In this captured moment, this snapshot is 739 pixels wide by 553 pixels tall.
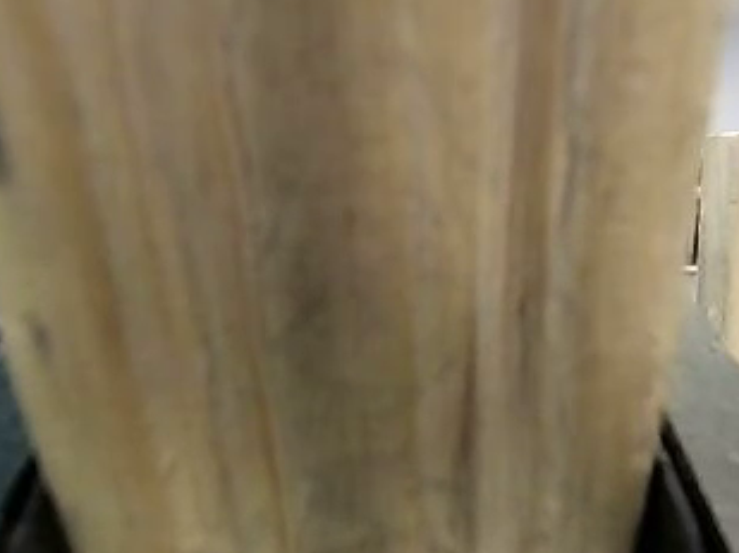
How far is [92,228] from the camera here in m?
0.058

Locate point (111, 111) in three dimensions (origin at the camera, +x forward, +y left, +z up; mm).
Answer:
(56, 20, 13)

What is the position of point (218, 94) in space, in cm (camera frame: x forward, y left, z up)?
(5.6, 1.2, 1.5)

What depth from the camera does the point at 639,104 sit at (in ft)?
0.181

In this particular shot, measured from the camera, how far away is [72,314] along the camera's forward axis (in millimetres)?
61

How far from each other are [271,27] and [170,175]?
1.4 centimetres

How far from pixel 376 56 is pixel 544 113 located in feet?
0.046

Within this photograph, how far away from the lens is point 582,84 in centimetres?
5.5

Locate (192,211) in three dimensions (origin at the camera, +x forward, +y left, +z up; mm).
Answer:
(59, 15, 5)

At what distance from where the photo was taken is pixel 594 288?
62mm

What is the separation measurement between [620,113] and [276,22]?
0.028 metres

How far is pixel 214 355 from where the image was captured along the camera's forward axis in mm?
64

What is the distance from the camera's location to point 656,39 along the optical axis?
0.177 feet

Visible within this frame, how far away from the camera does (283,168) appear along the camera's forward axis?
59mm

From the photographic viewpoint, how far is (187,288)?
0.203ft
